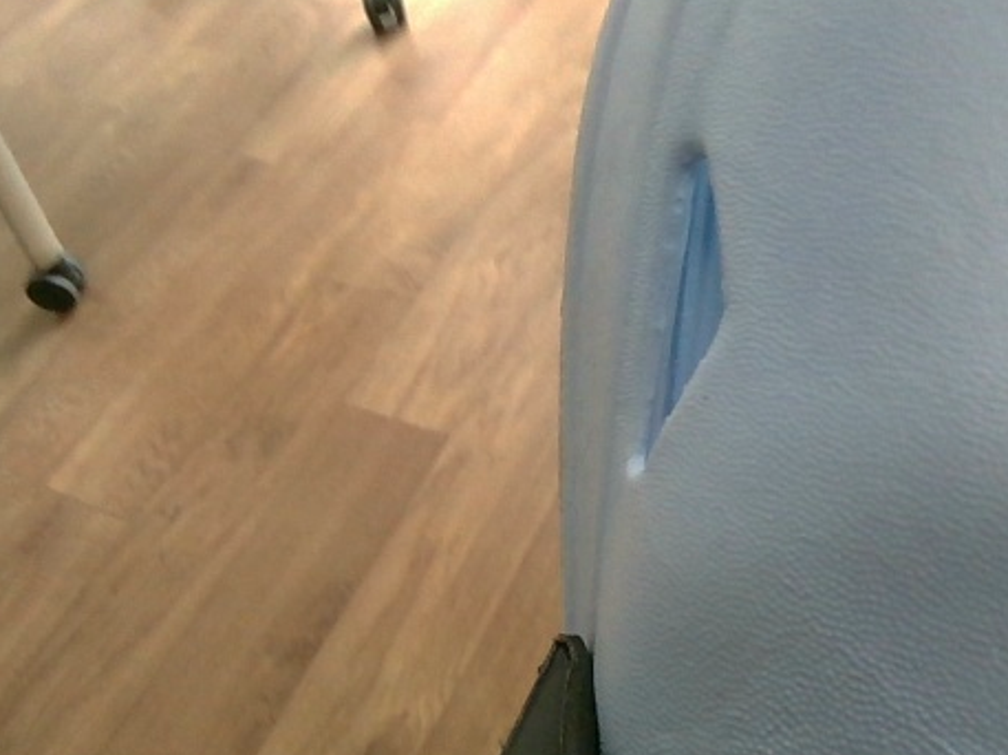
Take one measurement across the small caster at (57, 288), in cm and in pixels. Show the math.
Actual size ≈ 5.7 cm
Opposite edges: (40, 306), (80, 265)
Size in pixels = sqrt((80 - 40)^2 + (306 - 265)^2) = 57 px
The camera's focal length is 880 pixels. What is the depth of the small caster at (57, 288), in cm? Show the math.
Distance = focal length * actual size / size in pixels = 880 * 5.7 / 57 = 88.0 cm
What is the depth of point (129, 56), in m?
1.171
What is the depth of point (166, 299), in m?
0.873
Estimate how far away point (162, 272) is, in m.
0.898
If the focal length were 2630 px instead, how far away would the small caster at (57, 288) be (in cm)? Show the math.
Distance = focal length * actual size / size in pixels = 2630 * 5.7 / 57 = 263.0 cm
